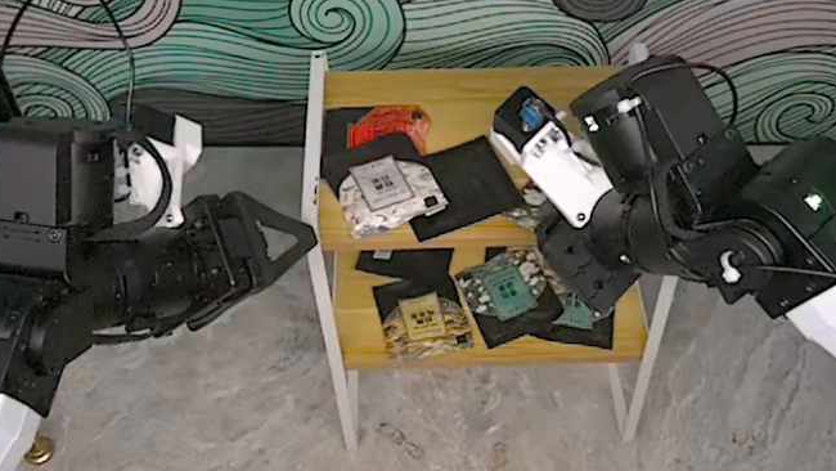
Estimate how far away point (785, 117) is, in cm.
125.4
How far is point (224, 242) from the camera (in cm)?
58.3
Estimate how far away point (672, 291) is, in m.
0.763
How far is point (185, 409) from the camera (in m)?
0.993
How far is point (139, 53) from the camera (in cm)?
115.2
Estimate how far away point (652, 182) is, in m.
0.514
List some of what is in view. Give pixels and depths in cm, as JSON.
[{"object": "black barcode tea bag", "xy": [417, 278], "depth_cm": 90.1}]
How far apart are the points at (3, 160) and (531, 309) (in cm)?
50.3
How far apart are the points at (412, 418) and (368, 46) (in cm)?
46.7
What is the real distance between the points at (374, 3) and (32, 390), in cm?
76.2
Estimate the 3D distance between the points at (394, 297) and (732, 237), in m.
0.467
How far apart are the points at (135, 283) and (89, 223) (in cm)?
5.1
